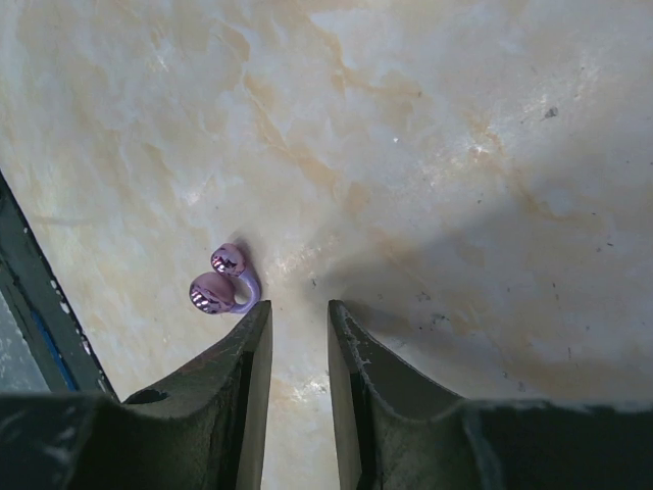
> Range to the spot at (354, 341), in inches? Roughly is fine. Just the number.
4
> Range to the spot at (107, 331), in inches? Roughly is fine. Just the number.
11
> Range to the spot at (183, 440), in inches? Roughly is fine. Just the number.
2
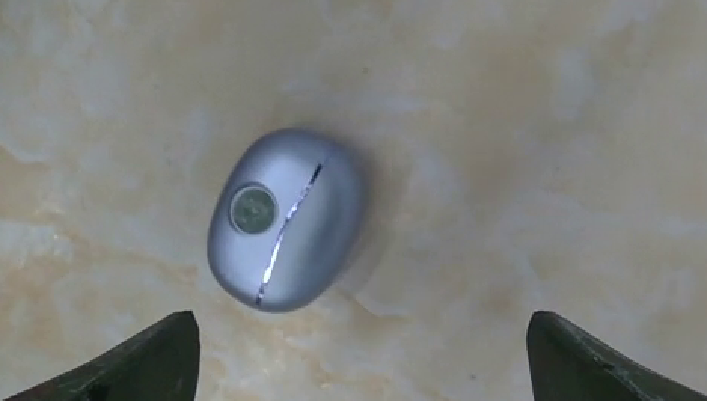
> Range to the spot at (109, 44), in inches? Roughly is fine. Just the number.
10
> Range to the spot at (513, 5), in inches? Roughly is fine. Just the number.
9
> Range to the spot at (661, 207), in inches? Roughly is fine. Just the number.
9
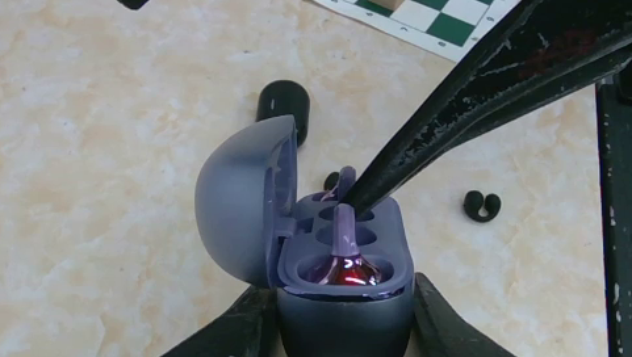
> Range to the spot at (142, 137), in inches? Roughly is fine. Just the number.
17
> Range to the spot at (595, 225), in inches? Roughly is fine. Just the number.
16
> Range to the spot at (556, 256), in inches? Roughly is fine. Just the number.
15
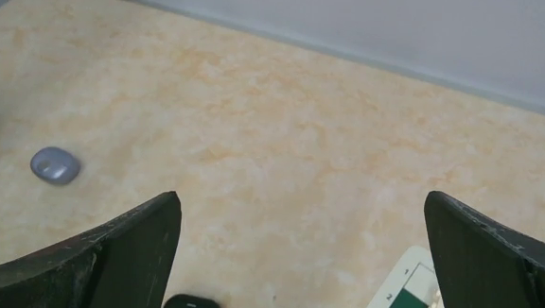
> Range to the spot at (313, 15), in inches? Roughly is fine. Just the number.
27
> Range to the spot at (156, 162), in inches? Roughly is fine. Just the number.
24
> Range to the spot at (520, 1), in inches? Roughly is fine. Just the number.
20
